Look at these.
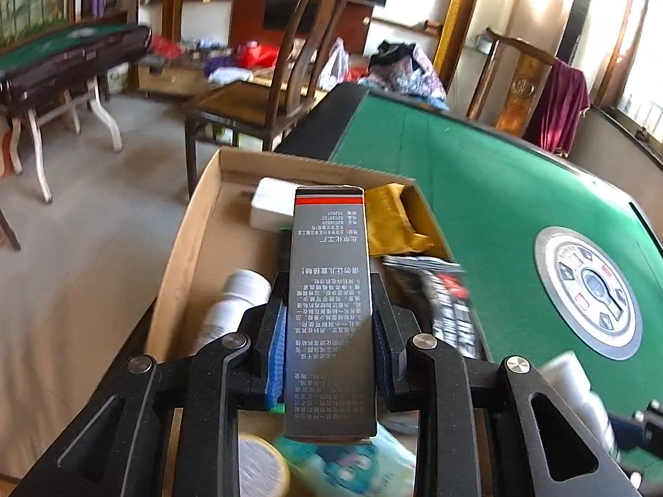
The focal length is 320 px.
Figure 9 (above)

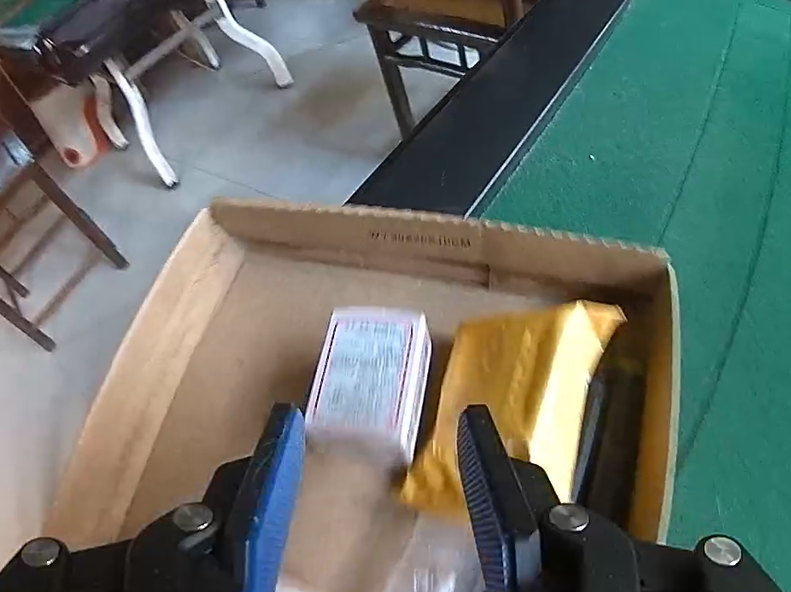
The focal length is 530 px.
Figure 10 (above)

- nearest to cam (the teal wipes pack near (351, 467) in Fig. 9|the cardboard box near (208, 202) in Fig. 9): the teal wipes pack
